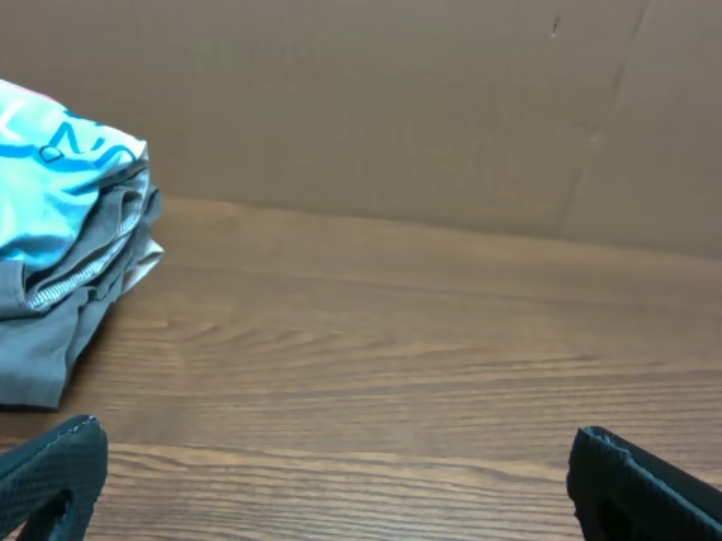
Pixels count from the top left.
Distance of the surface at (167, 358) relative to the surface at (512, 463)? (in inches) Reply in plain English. The straight-line distance between the surface at (512, 463) and the surface at (167, 358) is 9.7 in.
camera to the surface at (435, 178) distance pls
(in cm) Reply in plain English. From where the picture was taken, the surface at (435, 178) is about 62.5 cm away.
